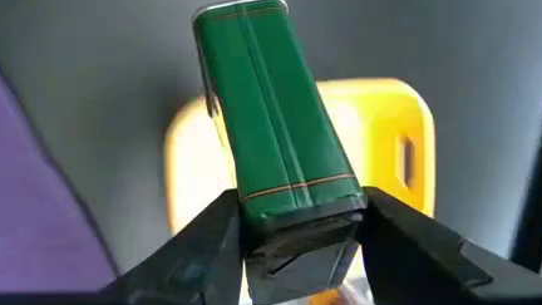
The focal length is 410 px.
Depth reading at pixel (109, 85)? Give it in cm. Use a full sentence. In this image, the depth of pixel (109, 85) is roughly 24.6cm.
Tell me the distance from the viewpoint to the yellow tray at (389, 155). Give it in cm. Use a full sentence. Looking through the camera, the yellow tray at (389, 155) is about 28.9cm away.
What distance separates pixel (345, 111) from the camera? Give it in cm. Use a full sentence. The z-distance from the camera to pixel (345, 111) is 28.6cm.
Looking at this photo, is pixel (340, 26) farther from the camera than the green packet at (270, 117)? Yep
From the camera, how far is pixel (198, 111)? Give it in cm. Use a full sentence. In camera coordinates, pixel (198, 111) has a depth of 26.4cm.
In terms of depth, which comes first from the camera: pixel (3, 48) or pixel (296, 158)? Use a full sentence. In the comparison between pixel (3, 48) and pixel (296, 158), the closer to the camera is pixel (296, 158).
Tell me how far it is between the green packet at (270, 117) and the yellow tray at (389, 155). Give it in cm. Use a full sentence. From the green packet at (270, 117) to the yellow tray at (389, 155) it is 20.3cm.
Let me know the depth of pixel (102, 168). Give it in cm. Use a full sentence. Relative to the camera, pixel (102, 168) sits at a depth of 25.1cm.
